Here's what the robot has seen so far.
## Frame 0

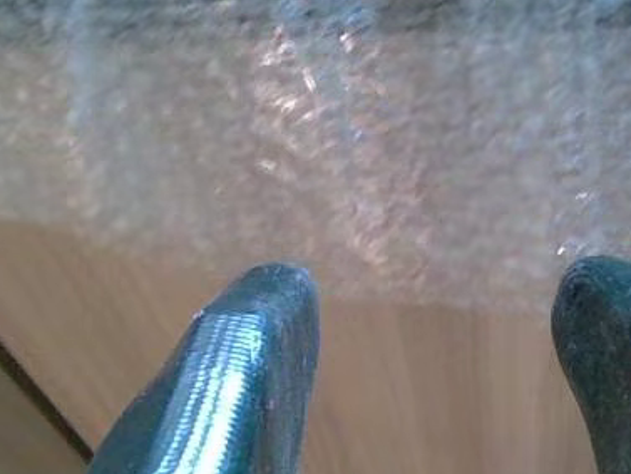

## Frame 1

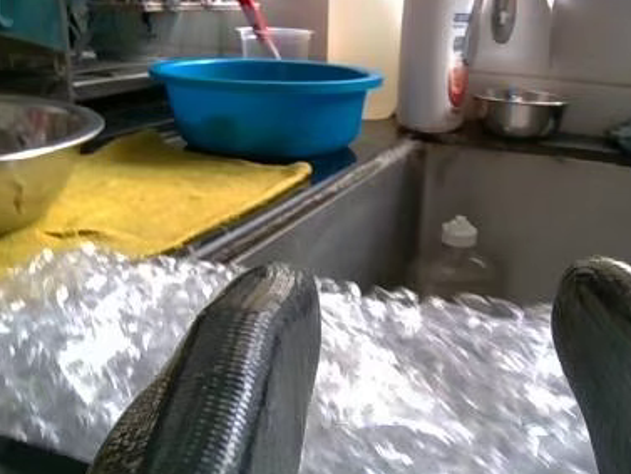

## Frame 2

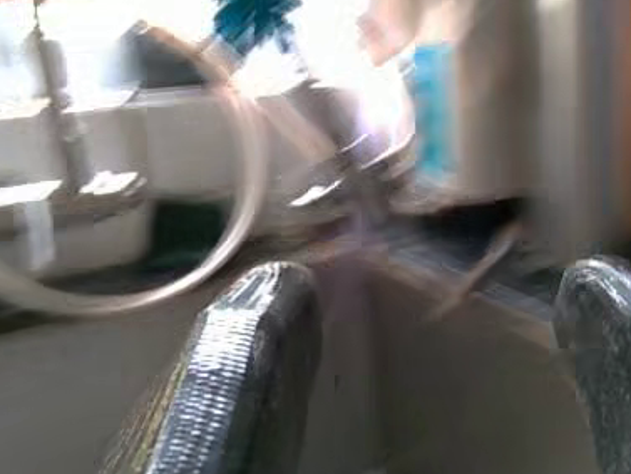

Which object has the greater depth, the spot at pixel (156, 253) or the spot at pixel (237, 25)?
spot at pixel (156, 253)

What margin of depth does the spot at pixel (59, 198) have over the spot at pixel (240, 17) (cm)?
11.1

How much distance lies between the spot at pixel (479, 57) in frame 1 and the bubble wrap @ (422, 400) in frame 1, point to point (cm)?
50.8

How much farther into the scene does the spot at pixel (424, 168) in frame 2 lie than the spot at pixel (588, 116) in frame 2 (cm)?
18.3

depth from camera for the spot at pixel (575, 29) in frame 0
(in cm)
15.8

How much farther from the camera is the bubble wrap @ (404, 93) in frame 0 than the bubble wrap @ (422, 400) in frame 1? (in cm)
4.2

